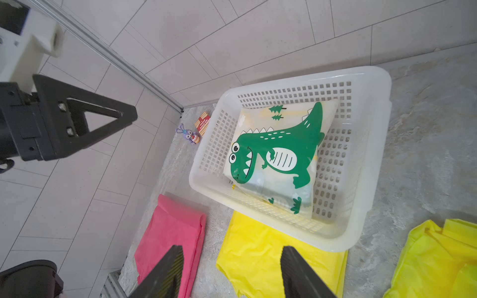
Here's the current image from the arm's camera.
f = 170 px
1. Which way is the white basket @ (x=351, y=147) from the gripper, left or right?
I'd say right.
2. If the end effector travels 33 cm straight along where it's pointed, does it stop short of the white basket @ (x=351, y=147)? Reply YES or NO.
NO.
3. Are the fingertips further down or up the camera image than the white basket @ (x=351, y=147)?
In the camera image, the fingertips appear further down.
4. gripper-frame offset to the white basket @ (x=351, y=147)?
Move the gripper 23.0 cm to the right, 4.5 cm down and 23.7 cm forward.
